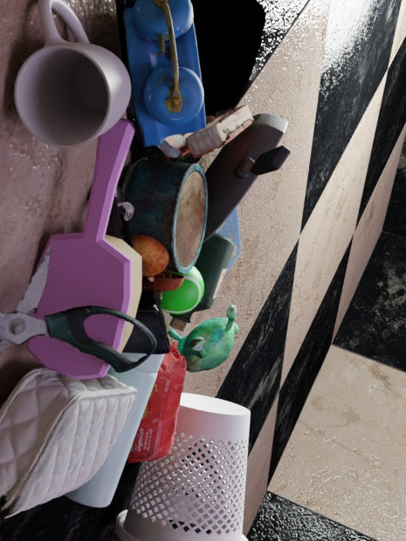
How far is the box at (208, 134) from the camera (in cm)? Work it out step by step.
Edges: (165, 155), (253, 117)
True size parallel to the image plane ≈ 10.1 cm
Size in pixels = √((253 − 165)² + (155 − 117)²) = 96 px
Focal length ≈ 800 px
Distance from the camera = focal length × true size ÷ size in pixels = 800 × 10.1 ÷ 96 = 84.2 cm
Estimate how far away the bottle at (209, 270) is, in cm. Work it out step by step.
Edges: (224, 236), (182, 329)
True size parallel to the image plane ≈ 13.2 cm
Size in pixels = √((224 − 182)² + (329 − 236)²) = 102 px
Distance from the camera = focal length × true size ÷ size in pixels = 800 × 13.2 ÷ 102 = 103.5 cm
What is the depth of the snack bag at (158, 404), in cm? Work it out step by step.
Edges: (176, 341), (134, 463)
True size parallel to the image plane ≈ 16.1 cm
Size in pixels = √((176 − 134)² + (463 − 341)²) = 129 px
Distance from the camera = focal length × true size ÷ size in pixels = 800 × 16.1 ÷ 129 = 99.8 cm
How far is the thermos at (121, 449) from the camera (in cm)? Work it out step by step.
Edges: (152, 354), (95, 507)
True size parallel to the image plane ≈ 18.5 cm
Size in pixels = √((152 − 95)² + (507 − 354)²) = 163 px
Distance from the camera = focal length × true size ÷ size in pixels = 800 × 18.5 ÷ 163 = 90.8 cm
